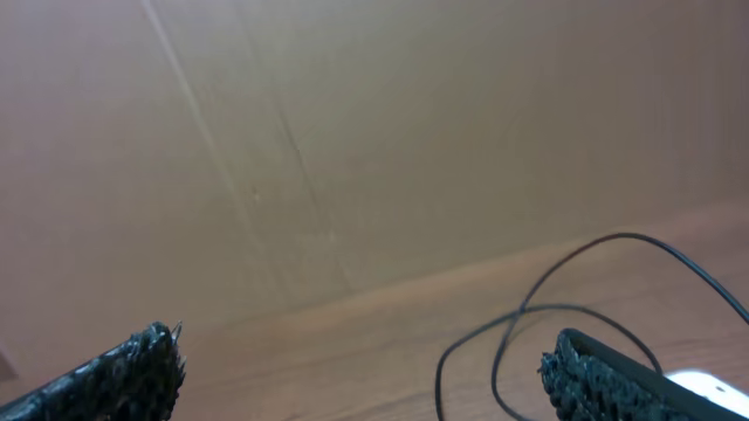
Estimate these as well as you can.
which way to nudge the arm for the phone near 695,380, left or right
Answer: right
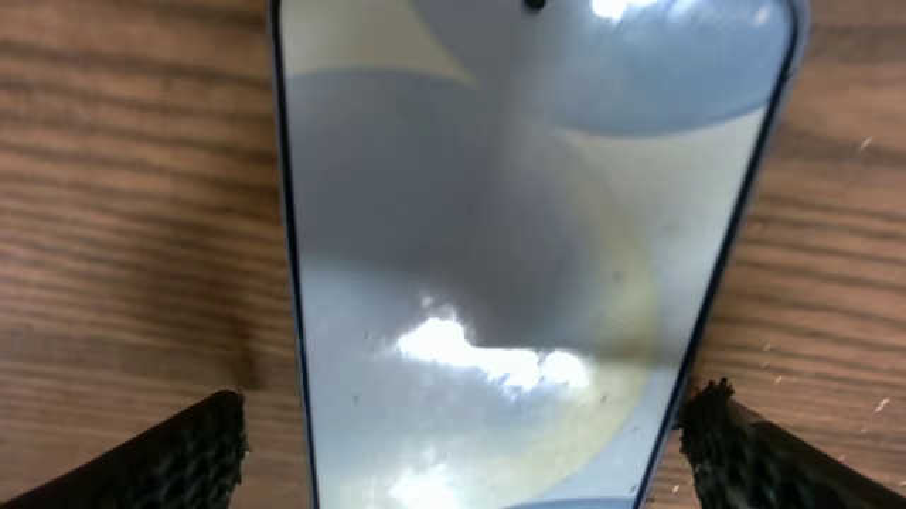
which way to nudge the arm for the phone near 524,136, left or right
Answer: right
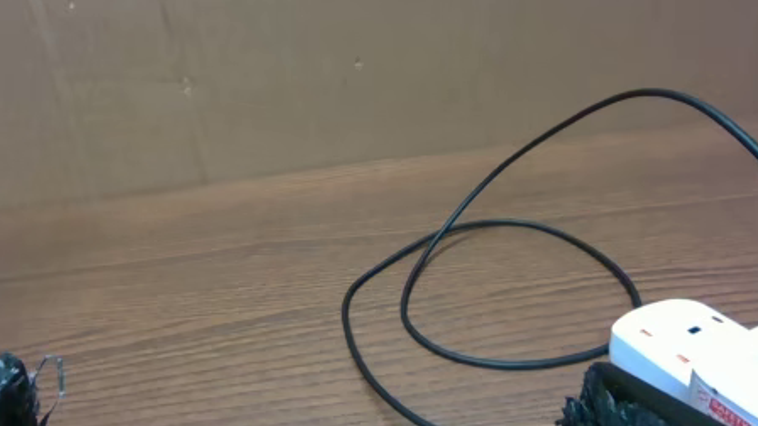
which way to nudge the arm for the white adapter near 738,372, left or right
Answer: right
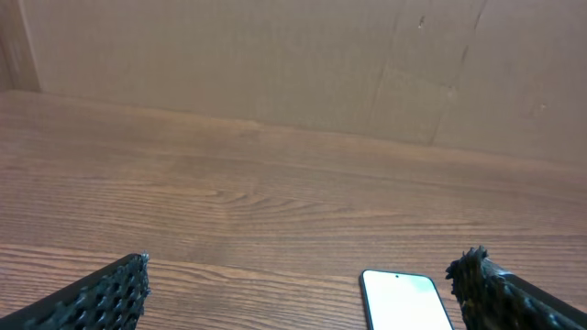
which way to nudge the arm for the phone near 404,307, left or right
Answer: right
